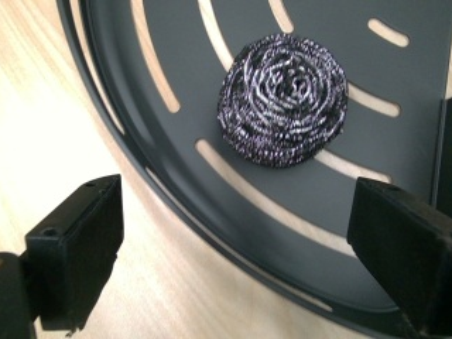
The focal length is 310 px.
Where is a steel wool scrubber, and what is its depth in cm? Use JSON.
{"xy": [286, 99], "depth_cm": 13.4}
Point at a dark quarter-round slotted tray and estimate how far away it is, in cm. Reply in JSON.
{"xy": [175, 64], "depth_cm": 17.8}
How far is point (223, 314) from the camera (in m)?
0.167
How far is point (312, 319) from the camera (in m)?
0.164
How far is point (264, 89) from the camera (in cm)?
13.5
